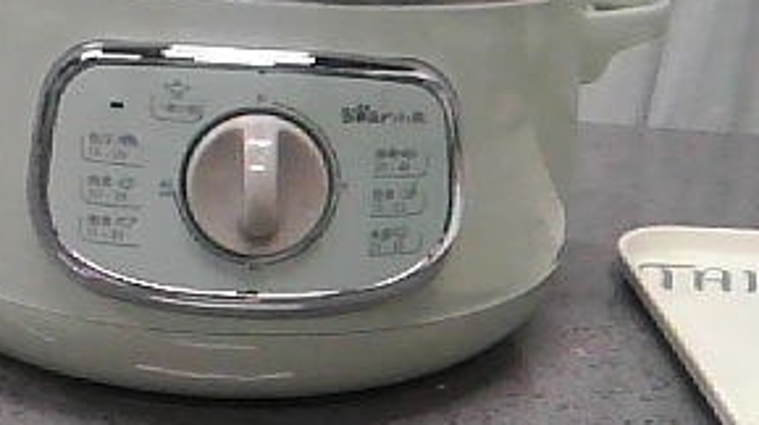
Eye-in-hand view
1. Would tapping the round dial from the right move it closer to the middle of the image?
no
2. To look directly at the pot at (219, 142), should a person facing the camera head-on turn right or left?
right
